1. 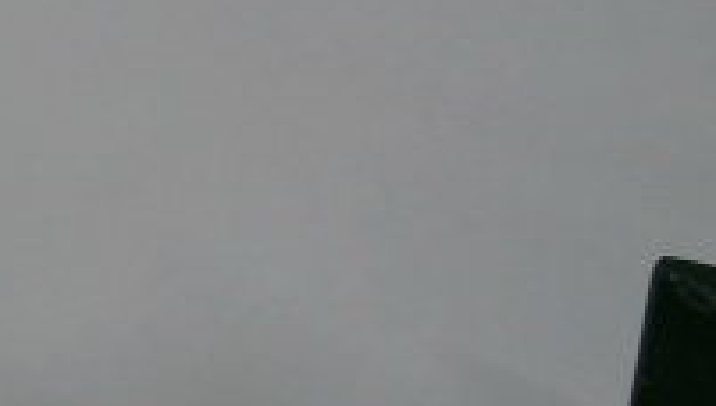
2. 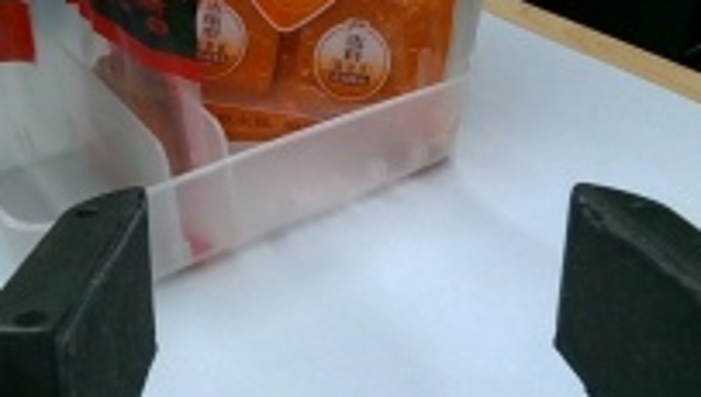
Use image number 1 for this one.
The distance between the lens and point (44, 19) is 24.2 centimetres.
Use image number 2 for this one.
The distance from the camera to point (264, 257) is 31.8 centimetres.
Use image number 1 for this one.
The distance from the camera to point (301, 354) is 15.4 centimetres.
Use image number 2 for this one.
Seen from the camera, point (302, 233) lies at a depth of 33.2 centimetres.
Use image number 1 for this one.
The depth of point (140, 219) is 17.8 centimetres.
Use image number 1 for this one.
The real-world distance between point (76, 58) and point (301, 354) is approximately 12.8 centimetres.
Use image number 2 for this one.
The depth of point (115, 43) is 29.4 centimetres.
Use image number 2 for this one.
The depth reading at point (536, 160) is 38.3 centimetres.
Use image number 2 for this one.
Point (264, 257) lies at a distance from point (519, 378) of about 11.4 centimetres.
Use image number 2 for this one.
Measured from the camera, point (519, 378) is 26.8 centimetres away.
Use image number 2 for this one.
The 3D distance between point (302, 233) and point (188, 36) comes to 10.9 centimetres.
